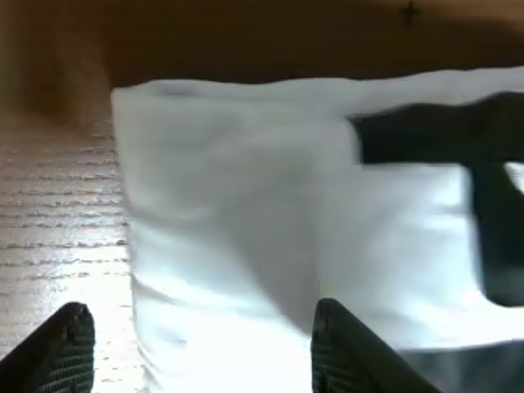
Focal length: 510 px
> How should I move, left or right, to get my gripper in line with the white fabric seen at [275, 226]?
Right, judging by the image.
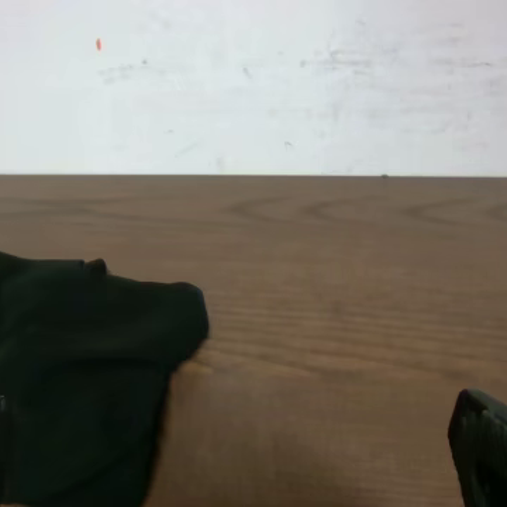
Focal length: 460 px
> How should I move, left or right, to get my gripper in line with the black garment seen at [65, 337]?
Left, judging by the image.
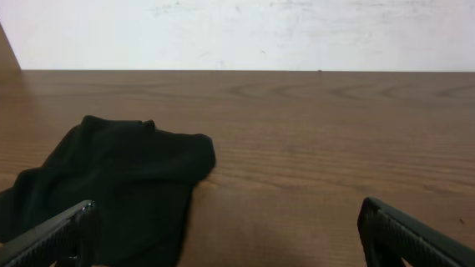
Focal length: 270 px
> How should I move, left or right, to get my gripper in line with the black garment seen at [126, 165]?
Left, judging by the image.
